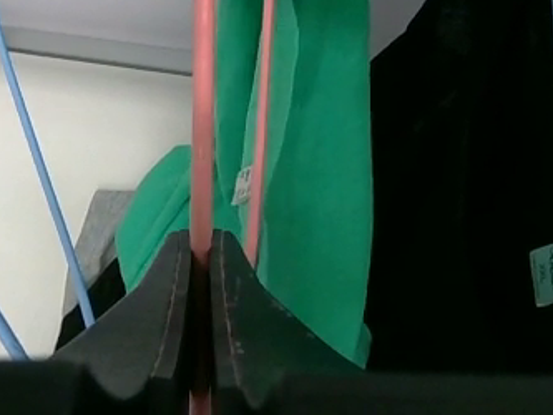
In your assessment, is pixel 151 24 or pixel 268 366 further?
pixel 151 24

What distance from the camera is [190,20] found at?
0.52 m

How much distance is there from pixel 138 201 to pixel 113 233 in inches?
2.67

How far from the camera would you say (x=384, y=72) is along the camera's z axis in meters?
0.37

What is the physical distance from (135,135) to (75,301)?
0.15 m

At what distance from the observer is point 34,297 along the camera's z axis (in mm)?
498

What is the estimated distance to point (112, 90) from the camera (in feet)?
1.81

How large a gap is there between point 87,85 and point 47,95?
0.04 meters

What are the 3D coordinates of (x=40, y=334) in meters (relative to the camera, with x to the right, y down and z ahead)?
(-0.183, 0.098, 0.489)

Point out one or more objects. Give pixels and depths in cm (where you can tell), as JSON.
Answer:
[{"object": "black garment", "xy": [472, 148], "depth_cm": 29.5}, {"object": "pink hanger", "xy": [198, 15]}]

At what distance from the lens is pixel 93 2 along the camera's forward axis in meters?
0.52

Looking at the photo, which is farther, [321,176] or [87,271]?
[87,271]

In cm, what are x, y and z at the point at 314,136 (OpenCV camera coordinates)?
(1.5, -2.9, 26.6)

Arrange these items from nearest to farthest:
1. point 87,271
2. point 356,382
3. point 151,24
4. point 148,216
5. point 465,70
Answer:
point 356,382 → point 465,70 → point 148,216 → point 87,271 → point 151,24

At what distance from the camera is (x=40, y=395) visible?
3.3cm

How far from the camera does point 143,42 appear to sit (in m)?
0.57

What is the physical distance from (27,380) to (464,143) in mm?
283

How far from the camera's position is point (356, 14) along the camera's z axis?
10.66 inches
